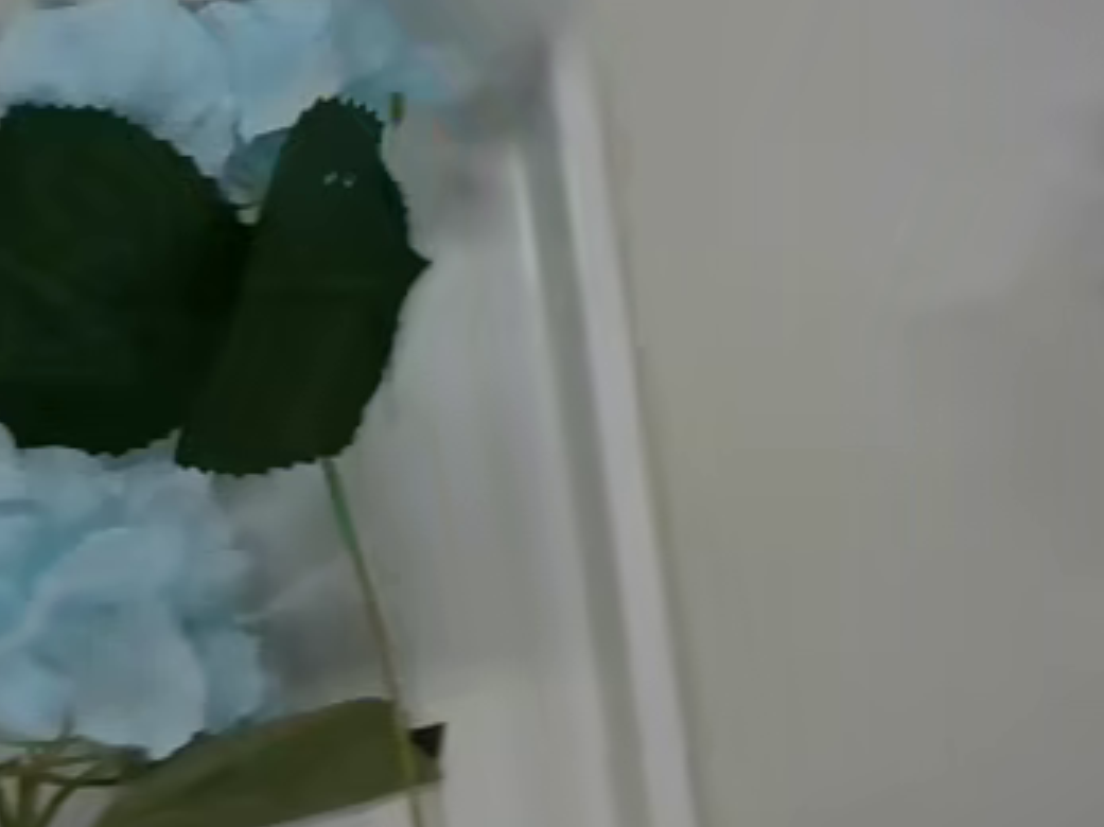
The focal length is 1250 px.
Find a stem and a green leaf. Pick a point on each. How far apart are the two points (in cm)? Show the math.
Stem: pixel (412, 787), depth ≈ 37.0 cm
Green leaf: pixel (49, 278), depth ≈ 28.0 cm
Difference across the image ≈ 15.6 cm
Depth difference = 37.0 − 28.0 = 9.0 cm
Straight-line distance = √(difference across the image² + depth difference²) = √(15.6² + 9.0²) = 18.0 cm
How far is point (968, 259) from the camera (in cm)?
40.6
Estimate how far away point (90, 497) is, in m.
0.303
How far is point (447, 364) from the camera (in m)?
0.389
